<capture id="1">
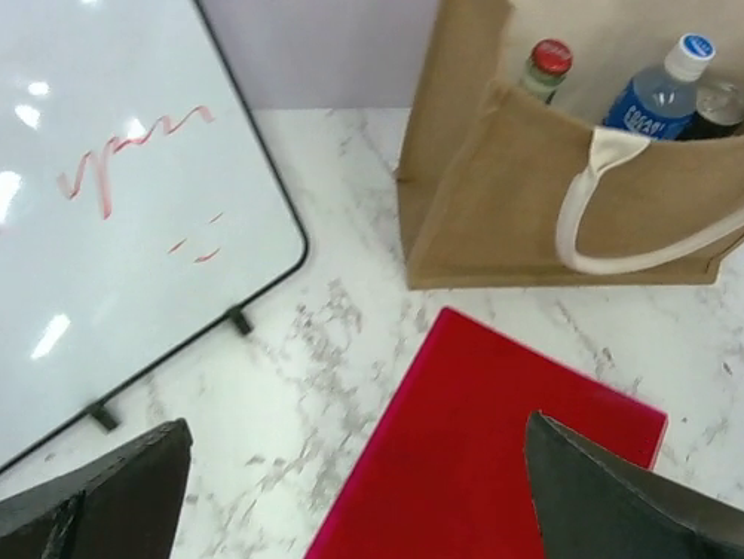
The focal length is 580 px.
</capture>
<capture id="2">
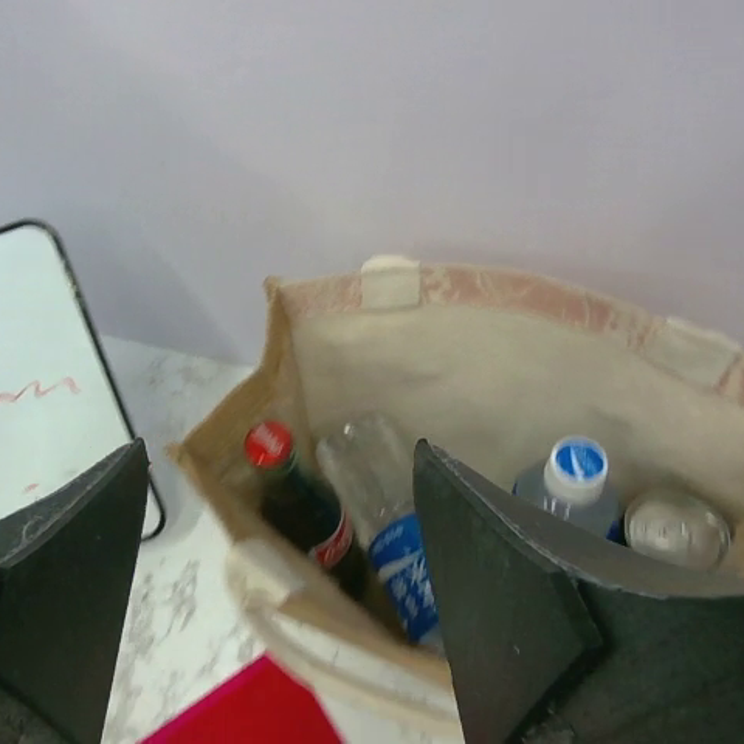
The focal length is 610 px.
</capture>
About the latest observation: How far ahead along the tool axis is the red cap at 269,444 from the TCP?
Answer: approx. 4.1 in
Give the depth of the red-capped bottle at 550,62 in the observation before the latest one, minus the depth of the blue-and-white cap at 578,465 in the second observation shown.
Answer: 2.1 in
